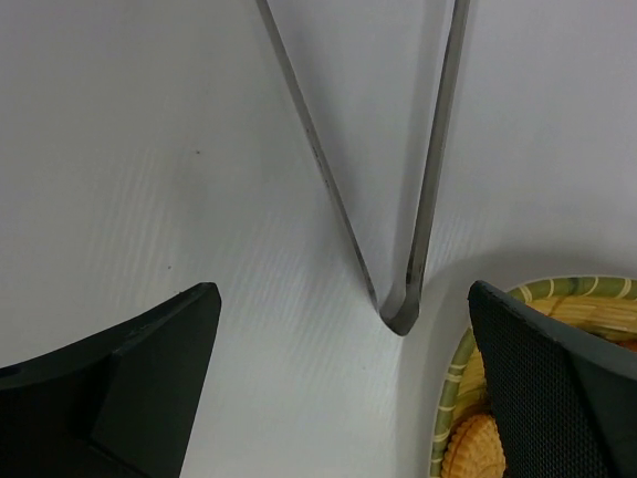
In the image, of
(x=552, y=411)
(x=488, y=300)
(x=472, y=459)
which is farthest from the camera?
(x=472, y=459)

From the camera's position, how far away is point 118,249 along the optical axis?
0.734ft

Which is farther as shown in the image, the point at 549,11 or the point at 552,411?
the point at 549,11

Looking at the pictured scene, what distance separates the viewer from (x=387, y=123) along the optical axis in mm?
222

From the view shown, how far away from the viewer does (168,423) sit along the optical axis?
0.111 meters

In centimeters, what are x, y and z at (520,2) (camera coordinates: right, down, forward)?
(10.4, -12.2, 21.6)

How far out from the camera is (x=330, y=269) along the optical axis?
231 mm

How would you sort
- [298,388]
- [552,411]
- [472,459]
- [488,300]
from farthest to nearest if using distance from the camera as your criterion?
[298,388] > [472,459] > [488,300] > [552,411]

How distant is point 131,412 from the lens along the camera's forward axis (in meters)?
0.093

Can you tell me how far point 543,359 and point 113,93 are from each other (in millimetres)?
215

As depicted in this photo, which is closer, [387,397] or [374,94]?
[374,94]

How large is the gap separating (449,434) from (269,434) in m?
0.099

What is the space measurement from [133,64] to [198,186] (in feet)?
0.214

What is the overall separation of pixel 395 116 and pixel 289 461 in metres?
0.200

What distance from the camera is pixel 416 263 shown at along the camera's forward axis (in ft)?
0.765

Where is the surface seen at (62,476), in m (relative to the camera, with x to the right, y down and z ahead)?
(-0.043, 0.040, 0.073)

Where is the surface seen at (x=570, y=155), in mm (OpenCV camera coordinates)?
(138, -46, 229)

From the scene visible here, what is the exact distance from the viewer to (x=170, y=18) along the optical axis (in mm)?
209

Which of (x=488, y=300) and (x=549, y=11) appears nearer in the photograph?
(x=488, y=300)

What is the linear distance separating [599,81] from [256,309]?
0.222 metres

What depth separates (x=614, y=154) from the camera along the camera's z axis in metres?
0.231

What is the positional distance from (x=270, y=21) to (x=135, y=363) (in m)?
0.178

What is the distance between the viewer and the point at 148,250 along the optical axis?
0.225 meters
